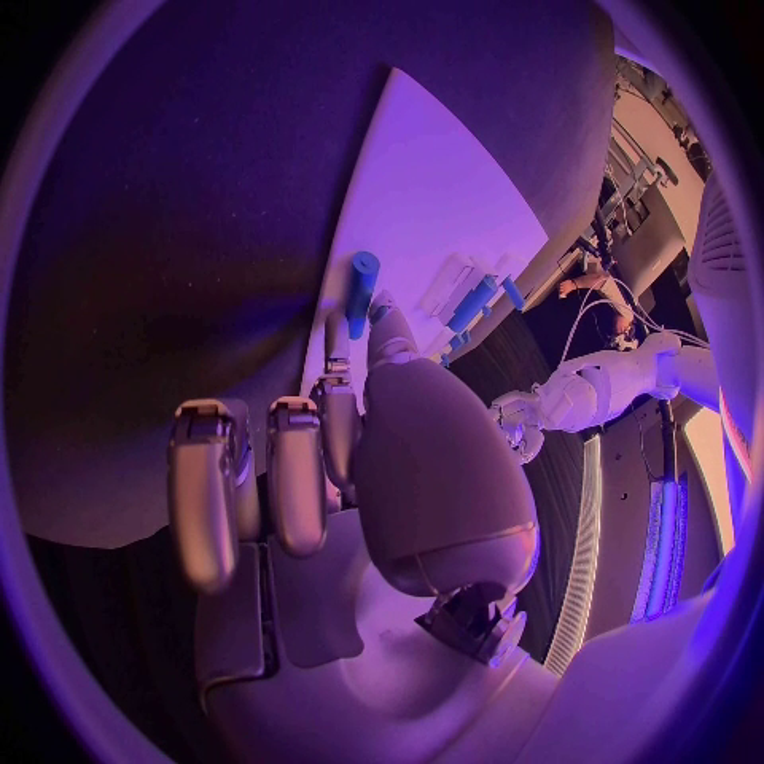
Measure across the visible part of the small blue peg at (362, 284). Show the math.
Real size: about 5.0 cm
Opposite edges: (354, 339), (367, 251)
Size in pixels = sqrt((367 - 354)^2 + (339 - 251)^2) = 89 px
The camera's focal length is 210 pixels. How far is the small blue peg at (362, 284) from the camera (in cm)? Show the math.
Distance = focal length * real size / size in pixels = 210 * 5.0 / 89 = 11.8 cm
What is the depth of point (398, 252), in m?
0.118
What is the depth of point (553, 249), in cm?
35.0
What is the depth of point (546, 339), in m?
1.921
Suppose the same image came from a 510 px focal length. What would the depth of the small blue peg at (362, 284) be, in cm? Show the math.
Distance = focal length * real size / size in pixels = 510 * 5.0 / 89 = 28.7 cm
